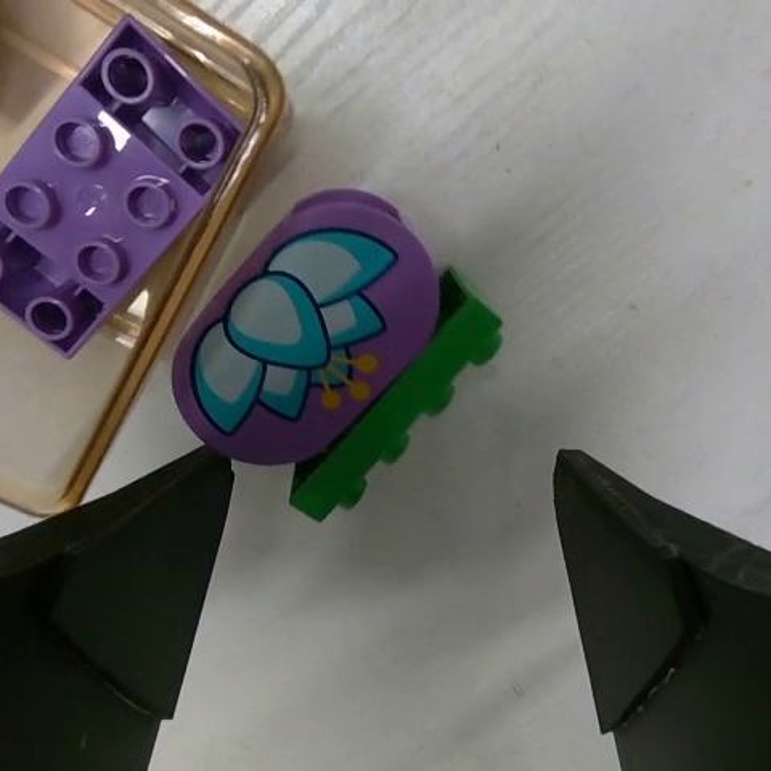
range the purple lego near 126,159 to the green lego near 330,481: 79 mm
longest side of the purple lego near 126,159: 61 mm
